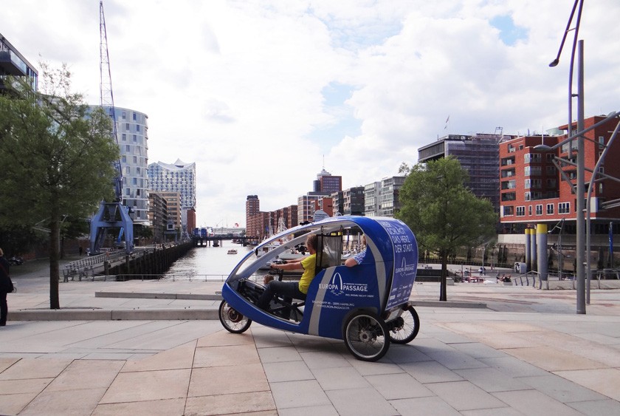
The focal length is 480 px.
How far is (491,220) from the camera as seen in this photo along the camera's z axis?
29.1m

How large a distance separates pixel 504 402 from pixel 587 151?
68.4m

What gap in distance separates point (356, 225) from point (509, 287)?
30644mm

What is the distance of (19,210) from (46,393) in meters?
9.96

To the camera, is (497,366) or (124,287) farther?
(124,287)

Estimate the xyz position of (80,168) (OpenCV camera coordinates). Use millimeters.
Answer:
(-6524, -1114, 13797)

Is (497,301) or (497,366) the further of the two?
(497,301)

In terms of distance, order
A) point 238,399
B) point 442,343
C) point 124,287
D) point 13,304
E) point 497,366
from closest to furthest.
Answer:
point 238,399, point 497,366, point 442,343, point 13,304, point 124,287

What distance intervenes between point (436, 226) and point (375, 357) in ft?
68.9

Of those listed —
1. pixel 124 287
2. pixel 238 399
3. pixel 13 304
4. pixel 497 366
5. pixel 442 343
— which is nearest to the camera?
pixel 238 399

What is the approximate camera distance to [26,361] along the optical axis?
6.79m

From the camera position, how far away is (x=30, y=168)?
13.2m

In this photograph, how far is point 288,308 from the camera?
24.8 ft

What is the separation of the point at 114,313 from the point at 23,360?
146 inches

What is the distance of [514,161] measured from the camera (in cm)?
7931

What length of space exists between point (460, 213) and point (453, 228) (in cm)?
97

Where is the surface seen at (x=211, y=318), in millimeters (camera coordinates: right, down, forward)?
(-2103, 2363, 10344)

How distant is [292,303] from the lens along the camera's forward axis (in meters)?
7.73

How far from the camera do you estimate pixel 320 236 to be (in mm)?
7180

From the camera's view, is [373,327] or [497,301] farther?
[497,301]

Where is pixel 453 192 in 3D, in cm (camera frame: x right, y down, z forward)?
(787, -85, 2656)

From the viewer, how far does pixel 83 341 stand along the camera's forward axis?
829 cm

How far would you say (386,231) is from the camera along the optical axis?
676 cm
